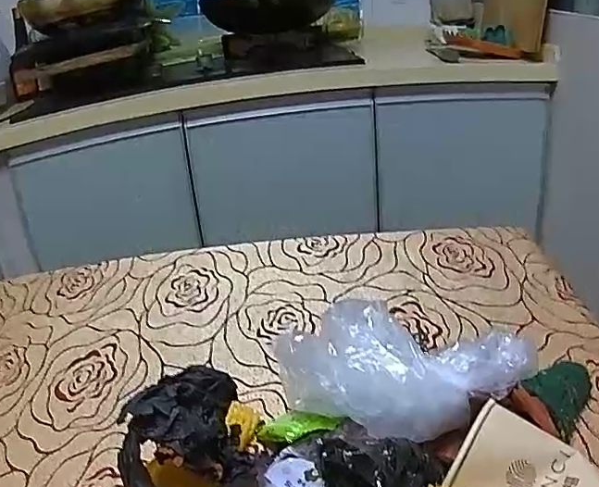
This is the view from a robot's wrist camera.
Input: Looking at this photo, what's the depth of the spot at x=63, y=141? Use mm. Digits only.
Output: 1038
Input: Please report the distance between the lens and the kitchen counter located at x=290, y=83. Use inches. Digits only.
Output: 41.4
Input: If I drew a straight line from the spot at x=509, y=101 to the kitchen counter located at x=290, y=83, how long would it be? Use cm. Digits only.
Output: 44.2
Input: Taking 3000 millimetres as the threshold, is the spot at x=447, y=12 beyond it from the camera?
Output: No.
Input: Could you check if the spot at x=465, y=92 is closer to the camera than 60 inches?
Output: Yes.
